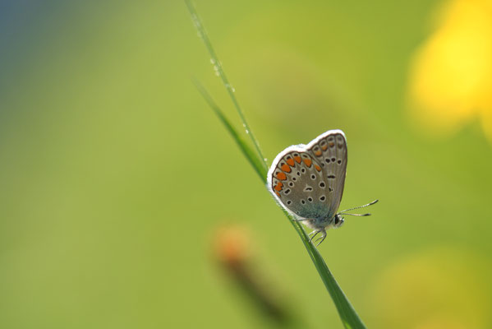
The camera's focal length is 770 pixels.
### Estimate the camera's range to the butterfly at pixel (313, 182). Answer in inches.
roughly 6.0 inches

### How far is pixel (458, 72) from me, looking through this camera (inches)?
roughly 6.7 inches

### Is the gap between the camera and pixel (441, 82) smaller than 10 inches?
yes

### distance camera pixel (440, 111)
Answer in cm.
roughly 17.3 centimetres

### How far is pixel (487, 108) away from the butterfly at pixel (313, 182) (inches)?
roughly 1.6 inches

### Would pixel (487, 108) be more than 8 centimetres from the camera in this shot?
yes

